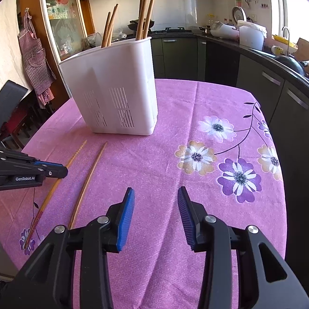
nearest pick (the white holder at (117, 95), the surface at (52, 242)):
the surface at (52, 242)
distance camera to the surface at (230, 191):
16.9 centimeters
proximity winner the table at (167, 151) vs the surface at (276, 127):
the table at (167, 151)
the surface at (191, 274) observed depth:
11.2 centimeters
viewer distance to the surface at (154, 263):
12.6 centimeters
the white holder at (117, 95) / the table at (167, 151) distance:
11.3 centimeters
